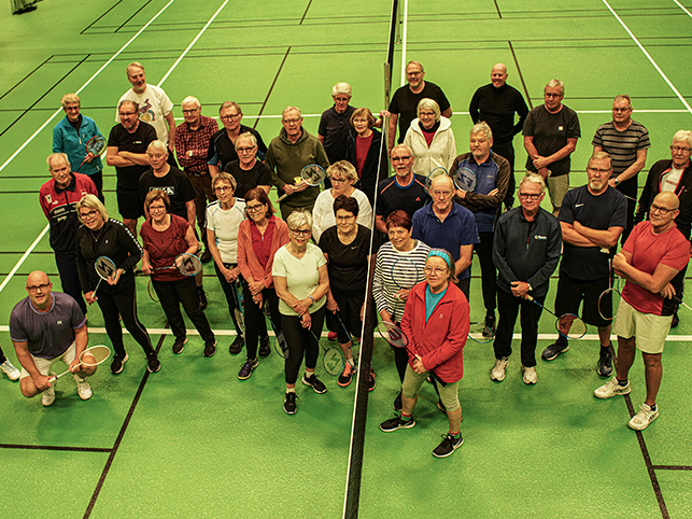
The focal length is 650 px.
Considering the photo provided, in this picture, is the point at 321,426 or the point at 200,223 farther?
the point at 200,223

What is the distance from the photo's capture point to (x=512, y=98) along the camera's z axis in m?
8.31

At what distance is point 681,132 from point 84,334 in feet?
19.7

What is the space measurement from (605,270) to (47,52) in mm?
15330

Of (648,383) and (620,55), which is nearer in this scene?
(648,383)

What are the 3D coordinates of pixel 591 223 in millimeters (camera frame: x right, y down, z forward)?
(2272, -335, 6092)

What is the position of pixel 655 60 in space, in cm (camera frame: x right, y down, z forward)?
(655, -420, 1395)

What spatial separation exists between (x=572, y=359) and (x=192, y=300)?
3.98 metres

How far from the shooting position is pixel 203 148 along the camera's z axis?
7883mm

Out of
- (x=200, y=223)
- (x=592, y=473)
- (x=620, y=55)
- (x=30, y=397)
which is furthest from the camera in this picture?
(x=620, y=55)

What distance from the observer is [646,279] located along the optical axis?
5.39 metres

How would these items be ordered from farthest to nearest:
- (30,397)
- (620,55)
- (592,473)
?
(620,55)
(30,397)
(592,473)

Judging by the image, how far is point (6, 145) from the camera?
12021mm

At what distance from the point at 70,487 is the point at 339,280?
299 centimetres

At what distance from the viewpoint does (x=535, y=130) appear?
795cm

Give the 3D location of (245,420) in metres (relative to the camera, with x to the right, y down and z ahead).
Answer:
(-0.97, 1.55, 6.24)

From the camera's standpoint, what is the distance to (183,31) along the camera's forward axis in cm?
1714

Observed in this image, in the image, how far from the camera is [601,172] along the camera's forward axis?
5916mm

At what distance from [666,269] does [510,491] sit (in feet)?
7.24

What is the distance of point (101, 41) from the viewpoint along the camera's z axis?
16.8m

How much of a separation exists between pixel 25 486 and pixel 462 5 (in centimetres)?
1647

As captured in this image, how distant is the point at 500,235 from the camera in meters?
5.95

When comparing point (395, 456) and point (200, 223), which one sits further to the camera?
point (200, 223)
